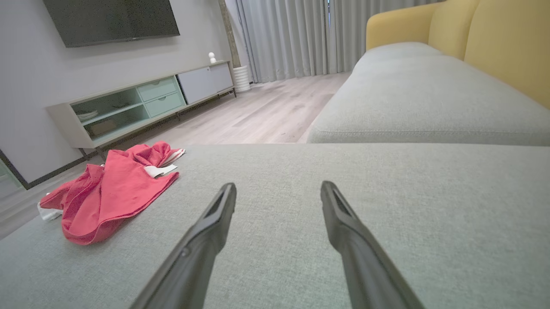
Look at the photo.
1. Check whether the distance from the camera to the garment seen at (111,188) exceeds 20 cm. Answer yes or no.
Yes.
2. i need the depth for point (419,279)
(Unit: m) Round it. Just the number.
0.16
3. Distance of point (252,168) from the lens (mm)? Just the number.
356
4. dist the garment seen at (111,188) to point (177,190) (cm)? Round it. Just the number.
10
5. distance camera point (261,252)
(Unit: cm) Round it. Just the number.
21
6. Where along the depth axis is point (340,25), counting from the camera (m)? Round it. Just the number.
2.95
